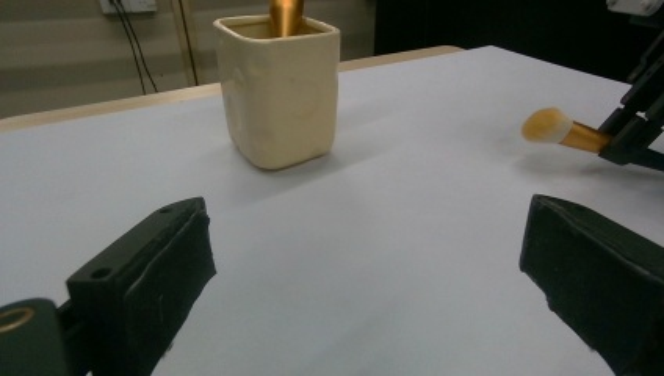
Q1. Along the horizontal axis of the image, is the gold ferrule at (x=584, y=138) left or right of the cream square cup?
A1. right

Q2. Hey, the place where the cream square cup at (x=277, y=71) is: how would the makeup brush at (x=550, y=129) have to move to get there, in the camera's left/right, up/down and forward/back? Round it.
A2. 23 cm to the left, 3 cm up, 5 cm back

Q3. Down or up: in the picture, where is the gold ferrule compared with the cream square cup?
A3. down

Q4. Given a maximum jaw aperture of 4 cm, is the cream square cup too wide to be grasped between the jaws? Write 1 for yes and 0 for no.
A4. 1

